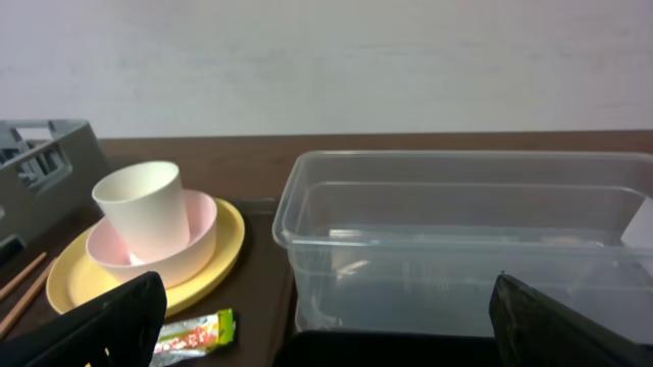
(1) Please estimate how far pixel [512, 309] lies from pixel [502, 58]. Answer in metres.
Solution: About 0.524 m.
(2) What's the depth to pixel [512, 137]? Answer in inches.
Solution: 21.6 in from the camera.
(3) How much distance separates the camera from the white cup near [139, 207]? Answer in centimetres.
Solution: 28.9 cm, roughly.
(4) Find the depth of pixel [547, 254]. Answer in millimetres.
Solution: About 233 mm.
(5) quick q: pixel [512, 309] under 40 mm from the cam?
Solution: No
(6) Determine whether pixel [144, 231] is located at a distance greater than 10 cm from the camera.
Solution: Yes
